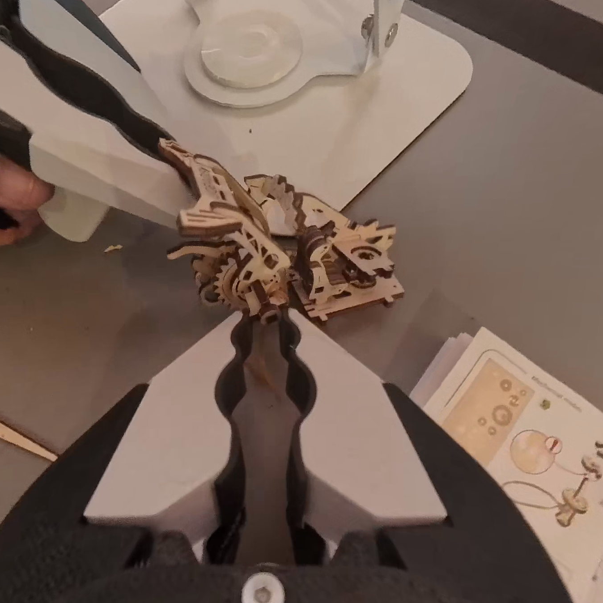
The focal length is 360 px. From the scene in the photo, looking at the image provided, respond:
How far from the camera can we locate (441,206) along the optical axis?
0.204m

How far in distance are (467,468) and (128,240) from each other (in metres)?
0.191

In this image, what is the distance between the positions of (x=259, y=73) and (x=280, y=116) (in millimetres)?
29

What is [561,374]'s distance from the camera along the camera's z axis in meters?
0.167

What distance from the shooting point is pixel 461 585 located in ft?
0.169

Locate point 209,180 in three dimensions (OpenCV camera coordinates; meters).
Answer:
(-0.033, -0.040, 0.128)

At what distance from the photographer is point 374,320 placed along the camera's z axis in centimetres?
17.8

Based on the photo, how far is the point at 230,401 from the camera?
97mm

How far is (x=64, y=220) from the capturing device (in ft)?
0.482

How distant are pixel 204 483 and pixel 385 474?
35mm

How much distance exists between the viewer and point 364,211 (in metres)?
0.203

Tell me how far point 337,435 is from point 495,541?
3.2 cm

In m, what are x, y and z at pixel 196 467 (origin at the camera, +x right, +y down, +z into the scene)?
(-0.021, 0.033, 0.066)

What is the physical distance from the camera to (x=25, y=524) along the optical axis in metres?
0.053

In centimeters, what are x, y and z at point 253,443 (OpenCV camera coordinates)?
(-2.2, 6.5, 15.4)

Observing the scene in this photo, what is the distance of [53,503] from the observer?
5.6 centimetres
